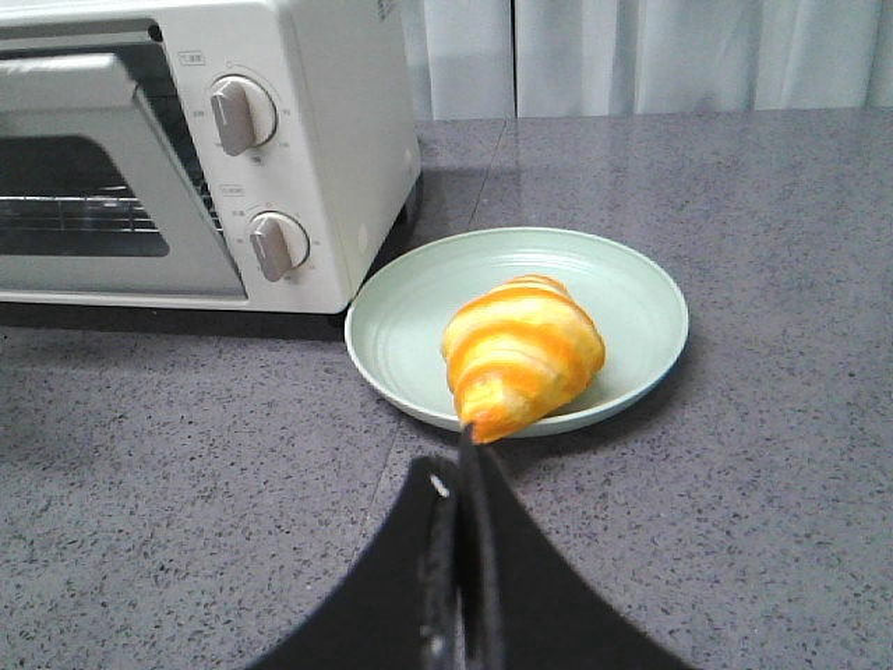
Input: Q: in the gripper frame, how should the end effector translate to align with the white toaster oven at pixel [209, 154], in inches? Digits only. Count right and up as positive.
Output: (-5.0, +1.0)
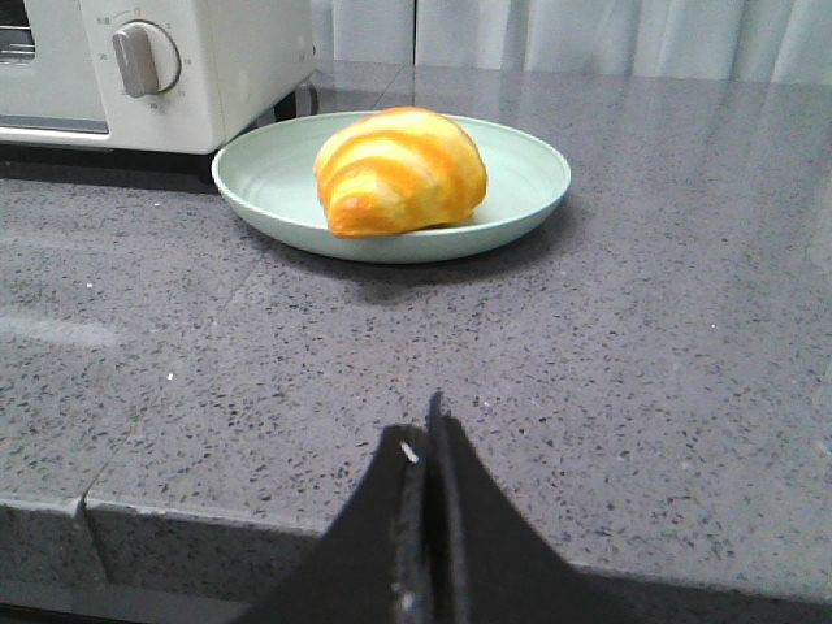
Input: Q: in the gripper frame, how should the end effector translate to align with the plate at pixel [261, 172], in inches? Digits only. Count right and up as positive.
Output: (-3.7, +0.3)
